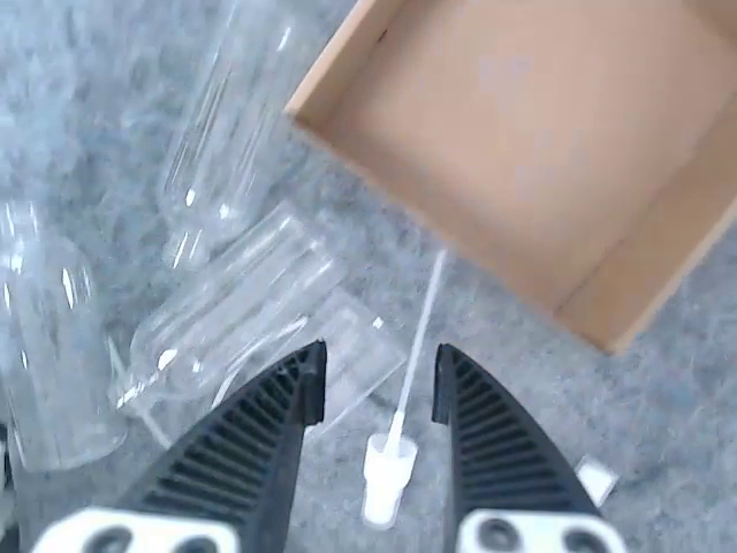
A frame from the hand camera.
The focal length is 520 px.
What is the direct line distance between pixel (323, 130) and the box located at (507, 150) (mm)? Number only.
86

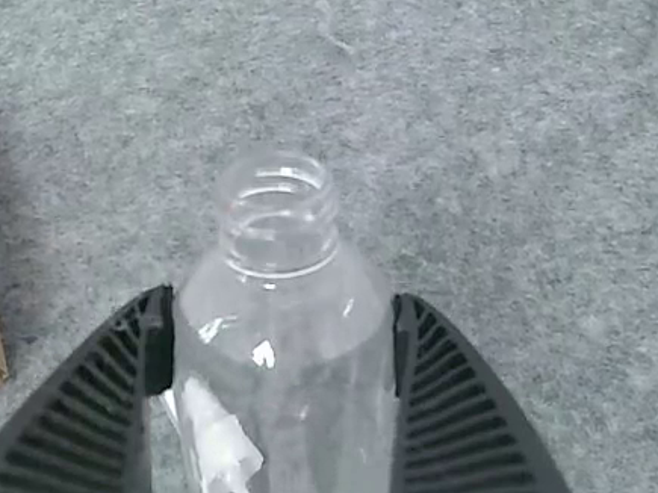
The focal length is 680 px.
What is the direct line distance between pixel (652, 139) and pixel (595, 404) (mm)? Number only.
149

